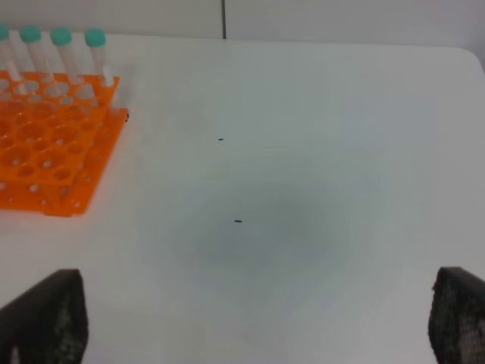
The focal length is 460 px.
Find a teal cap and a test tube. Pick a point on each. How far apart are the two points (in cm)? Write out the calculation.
Teal cap: at (95, 38), depth ≈ 49.3 cm
Test tube: at (31, 36), depth ≈ 49.9 cm
Gap in the image plane ≈ 7.0 cm
Depth gap = 49.9 - 49.3 = 0.6 cm
Straight-line distance = sqrt(gap in the image plane^2 + depth gap^2) = sqrt(7.0^2 + 0.6^2) = 7.0 cm
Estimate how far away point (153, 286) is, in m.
0.424
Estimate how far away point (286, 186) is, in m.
0.503
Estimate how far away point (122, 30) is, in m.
0.704
